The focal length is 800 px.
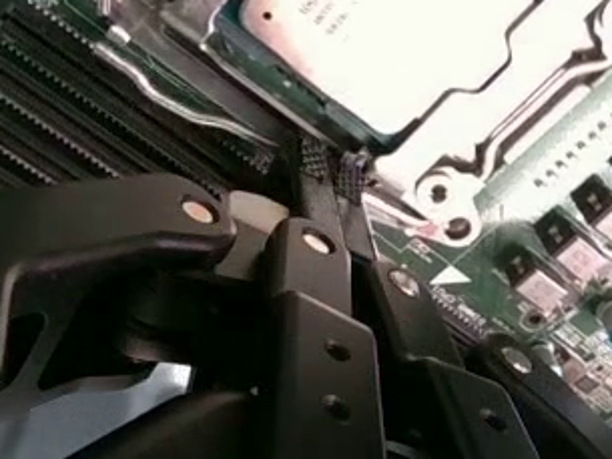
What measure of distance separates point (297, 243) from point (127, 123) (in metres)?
0.053

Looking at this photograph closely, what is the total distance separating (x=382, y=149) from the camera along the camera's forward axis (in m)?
0.156

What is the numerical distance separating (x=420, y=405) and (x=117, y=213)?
0.047 m

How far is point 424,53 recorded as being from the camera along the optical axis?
14.3cm

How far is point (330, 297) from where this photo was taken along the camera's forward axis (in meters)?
0.112

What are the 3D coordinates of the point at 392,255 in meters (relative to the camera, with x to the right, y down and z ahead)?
(0.018, 0.006, 0.174)

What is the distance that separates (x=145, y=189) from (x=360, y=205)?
0.166 ft

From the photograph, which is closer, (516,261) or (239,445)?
(239,445)

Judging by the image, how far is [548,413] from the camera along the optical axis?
114mm

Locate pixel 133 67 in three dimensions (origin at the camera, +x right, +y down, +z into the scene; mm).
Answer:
(-33, -31, 149)

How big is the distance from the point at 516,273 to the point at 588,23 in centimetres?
5.4

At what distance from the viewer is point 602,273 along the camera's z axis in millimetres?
178

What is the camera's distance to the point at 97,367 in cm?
10.7

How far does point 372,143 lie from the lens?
15.6 cm

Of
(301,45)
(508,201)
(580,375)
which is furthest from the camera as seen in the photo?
(580,375)

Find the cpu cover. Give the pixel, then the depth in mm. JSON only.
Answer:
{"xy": [576, 7], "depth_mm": 141}

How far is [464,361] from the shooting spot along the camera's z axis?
0.124 meters

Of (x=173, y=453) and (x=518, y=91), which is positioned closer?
(x=173, y=453)
